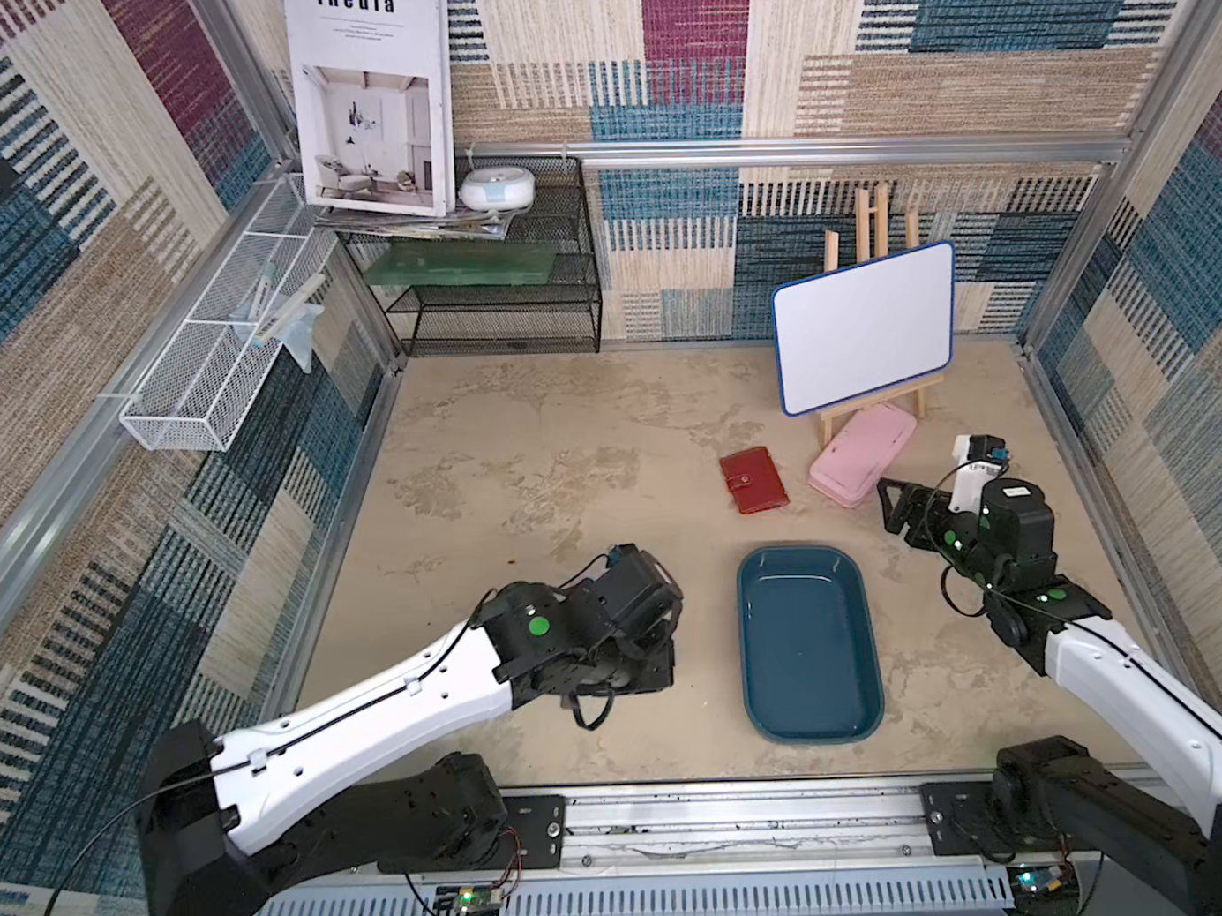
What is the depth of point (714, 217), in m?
1.073
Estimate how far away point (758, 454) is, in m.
1.073
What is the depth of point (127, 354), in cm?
68.3
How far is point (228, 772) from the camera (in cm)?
41.3
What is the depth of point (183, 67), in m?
0.771
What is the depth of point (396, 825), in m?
0.566
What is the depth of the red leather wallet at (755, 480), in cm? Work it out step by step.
Edge pixels: (742, 451), (768, 510)
Real size ~ 10.5 cm
Apparent size = sqrt((768 - 742)**2 + (510 - 451)**2) = 64 px
Focal length ~ 670 px
Depth = focal length * real size / apparent size = 670 * 10.5 / 64 = 109.9 cm
